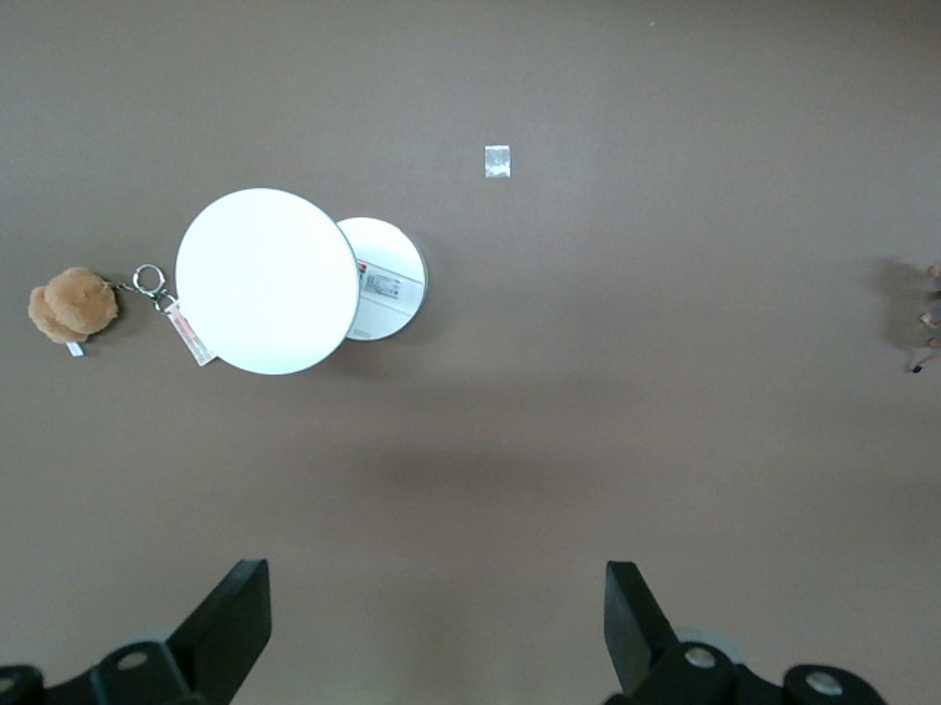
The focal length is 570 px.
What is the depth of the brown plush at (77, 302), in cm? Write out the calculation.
True span ≈ 7.6 cm
Opposite edges: (39, 327), (108, 283)
Span in pixels = √((108 − 39)² + (327 − 283)²) = 82 px
Distance from the camera = focal length × true span ÷ span in pixels = 570 × 7.6 ÷ 82 = 52.8 cm
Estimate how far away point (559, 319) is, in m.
0.585
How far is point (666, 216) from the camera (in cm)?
56.8
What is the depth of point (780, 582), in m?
0.639
